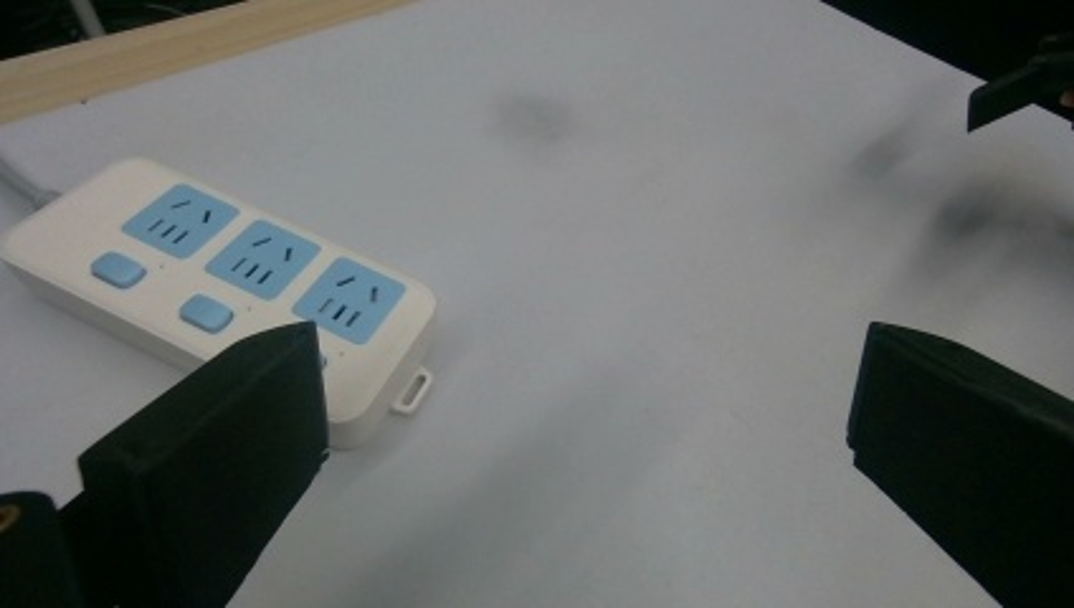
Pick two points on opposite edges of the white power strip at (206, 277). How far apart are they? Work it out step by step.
Physical size ≈ 17.3 cm
Edges: (57, 201), (424, 389)
Size in the image = √((424 − 57)² + (389 − 201)²) = 412 px
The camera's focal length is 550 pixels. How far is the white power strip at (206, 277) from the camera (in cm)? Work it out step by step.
Depth = focal length × physical size / size in the image = 550 × 17.3 / 412 = 23.1 cm
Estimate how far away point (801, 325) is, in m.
0.296
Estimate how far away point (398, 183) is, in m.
0.308
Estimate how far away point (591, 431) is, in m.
0.240
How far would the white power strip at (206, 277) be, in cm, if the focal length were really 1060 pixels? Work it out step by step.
Depth = focal length × physical size / size in the image = 1060 × 17.3 / 412 = 44.5 cm
